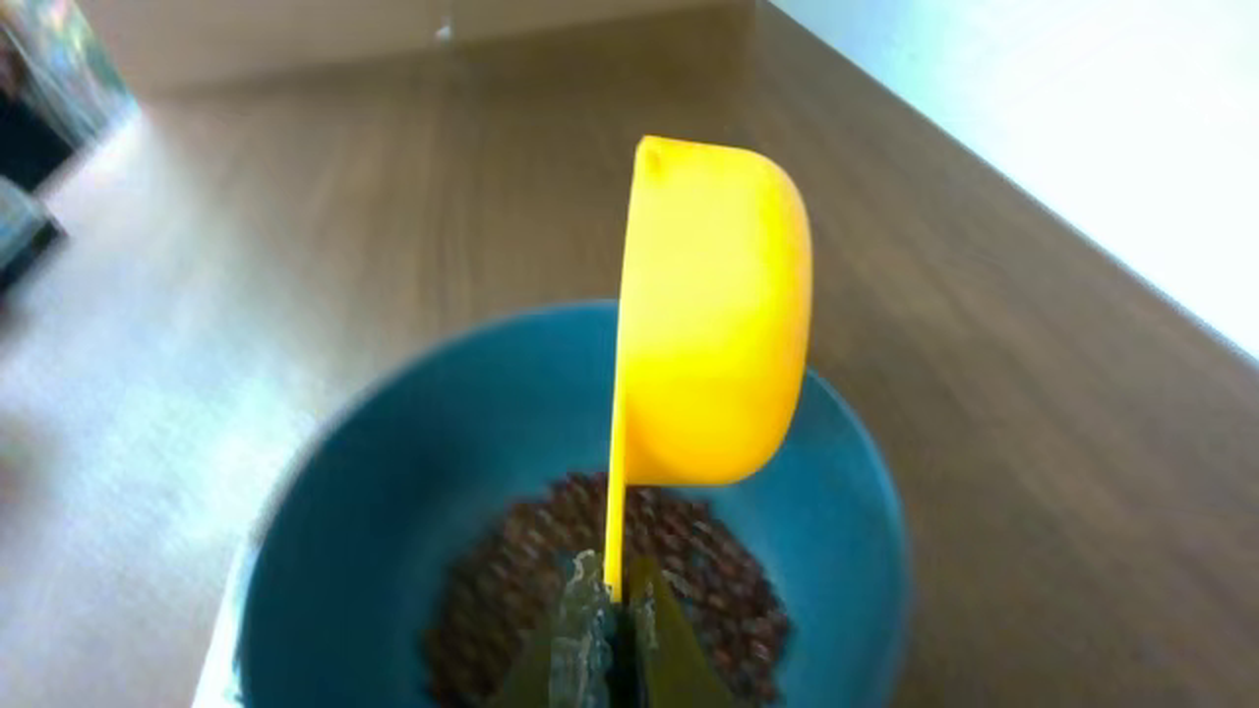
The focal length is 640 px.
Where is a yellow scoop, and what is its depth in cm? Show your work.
Pixel: (719, 258)
Edge pixels: (617, 367), (801, 380)
Size in the image = √((801 − 617)² + (380 − 367)²) = 184 px
Actual size ≈ 3.1 cm
Depth = focal length × actual size ÷ size in the image = 640 × 3.1 ÷ 184 = 10.8 cm
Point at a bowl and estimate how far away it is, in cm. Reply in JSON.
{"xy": [486, 421], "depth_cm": 24.0}
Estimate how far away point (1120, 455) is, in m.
0.287
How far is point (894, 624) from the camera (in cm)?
14.3
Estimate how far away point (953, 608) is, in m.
0.243
